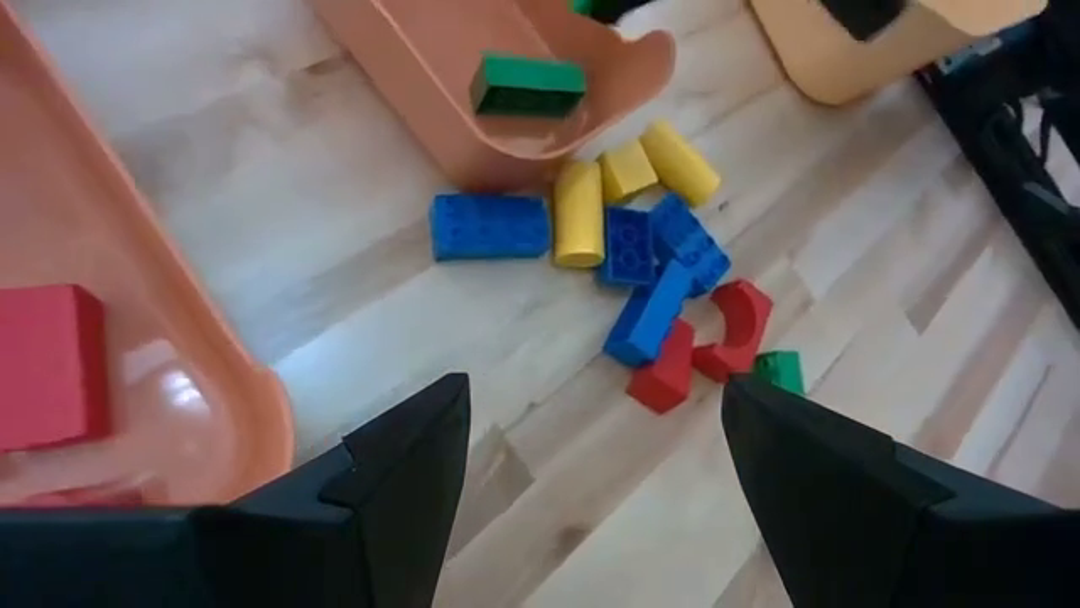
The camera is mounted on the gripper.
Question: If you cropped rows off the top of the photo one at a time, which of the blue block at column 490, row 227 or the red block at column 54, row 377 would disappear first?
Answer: The blue block

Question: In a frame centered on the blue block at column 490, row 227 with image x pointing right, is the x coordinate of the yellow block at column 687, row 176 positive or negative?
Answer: Positive

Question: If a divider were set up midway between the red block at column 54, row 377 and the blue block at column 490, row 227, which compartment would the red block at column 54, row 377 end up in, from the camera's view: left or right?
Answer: Left

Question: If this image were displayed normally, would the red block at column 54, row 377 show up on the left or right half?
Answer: Left

